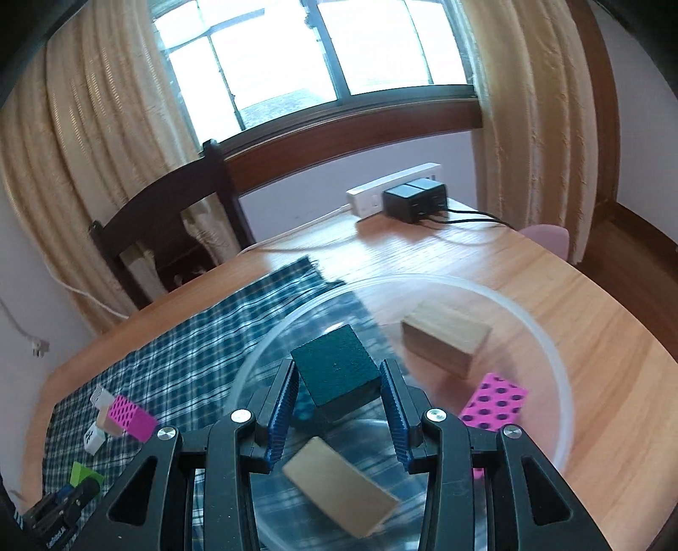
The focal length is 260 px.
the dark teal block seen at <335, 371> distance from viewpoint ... 10.2 cm
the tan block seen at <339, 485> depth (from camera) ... 10.9 cm
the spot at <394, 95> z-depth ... 66.3 cm
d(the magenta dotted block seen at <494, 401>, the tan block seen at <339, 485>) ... 9.5 cm
